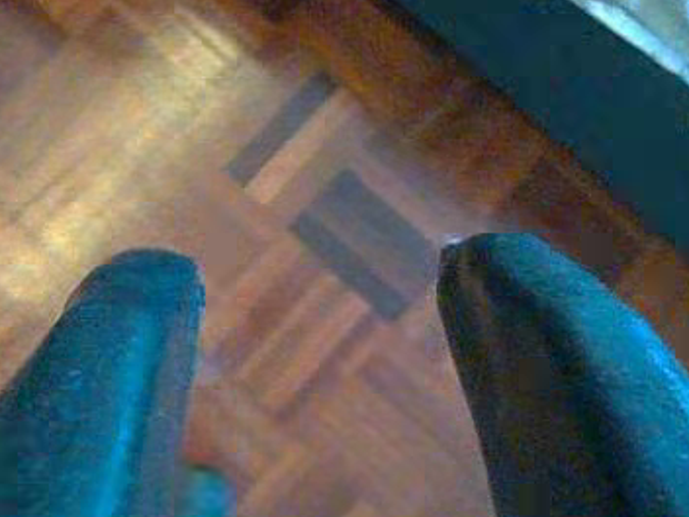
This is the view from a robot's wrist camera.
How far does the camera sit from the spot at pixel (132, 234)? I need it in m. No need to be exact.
0.68
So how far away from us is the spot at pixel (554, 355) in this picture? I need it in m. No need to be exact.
0.07
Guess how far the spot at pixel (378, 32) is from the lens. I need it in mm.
705
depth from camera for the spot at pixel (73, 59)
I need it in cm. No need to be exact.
68
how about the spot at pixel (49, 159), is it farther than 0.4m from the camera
yep
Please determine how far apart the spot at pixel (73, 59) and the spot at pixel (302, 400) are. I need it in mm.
363
